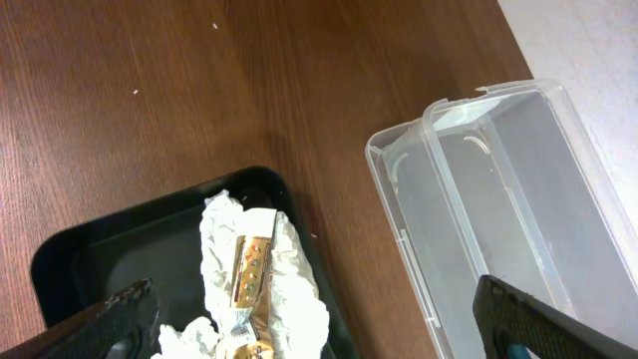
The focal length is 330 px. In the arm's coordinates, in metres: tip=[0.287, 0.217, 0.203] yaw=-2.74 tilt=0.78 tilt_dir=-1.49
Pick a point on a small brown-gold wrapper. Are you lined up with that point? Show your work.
Small brown-gold wrapper: pixel (250, 274)
Where the gripper would land if it went straight down: (249, 279)
Gap right in the picture ≈ 0.000 m
Gap up in the picture ≈ 0.004 m
Picture right, in the arm's axes = (cos(yaw), sin(yaw)) = (cos(-2.74), sin(-2.74)) = (-0.920, -0.391)
Picture up, in the arm's axes = (-sin(yaw), cos(yaw)) = (0.391, -0.920)
Move = gap right · picture right + gap up · picture up = 0.000 · (-0.920, -0.391) + 0.004 · (0.391, -0.920) = (0.002, -0.004) m
Target = tip + move = (0.287, 0.217) + (0.002, -0.004) = (0.289, 0.213) m
Distance to move = √(0.002² + (-0.004)²) = 0.004 m
Lined up (within 0.02 m)? 0.004 < 0.02, so yes
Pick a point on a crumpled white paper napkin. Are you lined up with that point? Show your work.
Crumpled white paper napkin: pixel (294, 290)
Where the gripper would land if it went straight down: (249, 279)
Gap right in the picture ≈ 0.039 m
Gap up in the picture ≈ -0.009 m
Picture right, in the arm's axes = (cos(yaw), sin(yaw)) = (cos(-2.74), sin(-2.74)) = (-0.920, -0.391)
Picture up, in the arm's axes = (-sin(yaw), cos(yaw)) = (0.391, -0.920)
Move = gap right · picture right + gap up · picture up = 0.039 · (-0.920, -0.391) + (-0.009) · (0.391, -0.920) = (-0.039, -0.007) m
Target = tip + move = (0.287, 0.217) + (-0.039, -0.007) = (0.248, 0.210) m
Distance to move = √((-0.039)² + (-0.007)²) = 0.040 m
Lined up (within 0.02 m)? 0.040 ≥ 0.02, so no
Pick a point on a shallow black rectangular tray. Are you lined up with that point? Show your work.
Shallow black rectangular tray: pixel (111, 250)
Where the gripper would land if it went straight down: (249, 279)
Gap right in the picture ≈ -0.110 m
Gap up in the picture ≈ 0.021 m
Picture right, in the arm's axes = (cos(yaw), sin(yaw)) = (cos(-2.74), sin(-2.74)) = (-0.920, -0.391)
Picture up, in the arm's axes = (-sin(yaw), cos(yaw)) = (0.391, -0.920)
Move = gap right · picture right + gap up · picture up = -0.110 · (-0.920, -0.391) + 0.021 · (0.391, -0.920) = (0.109, 0.024) m
Target = tip + move = (0.287, 0.217) + (0.109, 0.024) = (0.396, 0.241) m
Distance to move = √(0.109² + 0.024²) = 0.112 m
Lined up (within 0.02 m)? 0.112 ≥ 0.02, so no
